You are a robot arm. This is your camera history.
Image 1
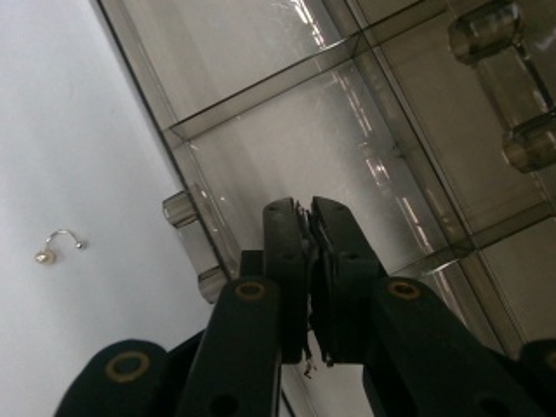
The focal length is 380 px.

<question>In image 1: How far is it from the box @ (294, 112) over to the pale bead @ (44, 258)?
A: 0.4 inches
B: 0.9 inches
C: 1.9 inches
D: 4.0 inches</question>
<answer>D</answer>
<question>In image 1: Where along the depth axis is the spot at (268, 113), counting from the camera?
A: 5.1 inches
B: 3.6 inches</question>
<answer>A</answer>
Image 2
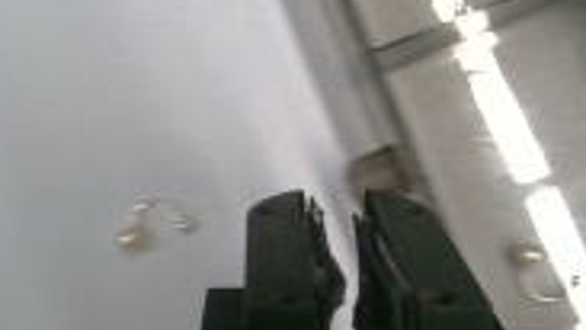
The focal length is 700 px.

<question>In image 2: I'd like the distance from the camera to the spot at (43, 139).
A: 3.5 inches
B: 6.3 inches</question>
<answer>B</answer>
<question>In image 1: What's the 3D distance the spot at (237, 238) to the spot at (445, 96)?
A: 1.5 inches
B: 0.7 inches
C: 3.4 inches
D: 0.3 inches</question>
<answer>C</answer>
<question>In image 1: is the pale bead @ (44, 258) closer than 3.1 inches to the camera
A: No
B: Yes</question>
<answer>A</answer>
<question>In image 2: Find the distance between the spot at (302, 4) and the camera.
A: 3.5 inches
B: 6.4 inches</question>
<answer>B</answer>
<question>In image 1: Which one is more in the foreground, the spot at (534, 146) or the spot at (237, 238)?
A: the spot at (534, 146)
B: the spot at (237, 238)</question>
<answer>A</answer>
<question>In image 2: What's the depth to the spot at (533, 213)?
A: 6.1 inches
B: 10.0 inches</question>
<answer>A</answer>
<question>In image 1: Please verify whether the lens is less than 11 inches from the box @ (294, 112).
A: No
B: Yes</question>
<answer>B</answer>
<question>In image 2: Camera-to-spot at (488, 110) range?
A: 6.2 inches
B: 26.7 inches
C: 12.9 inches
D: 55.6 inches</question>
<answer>A</answer>
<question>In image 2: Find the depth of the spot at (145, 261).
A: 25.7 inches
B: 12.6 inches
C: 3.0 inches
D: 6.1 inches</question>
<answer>D</answer>
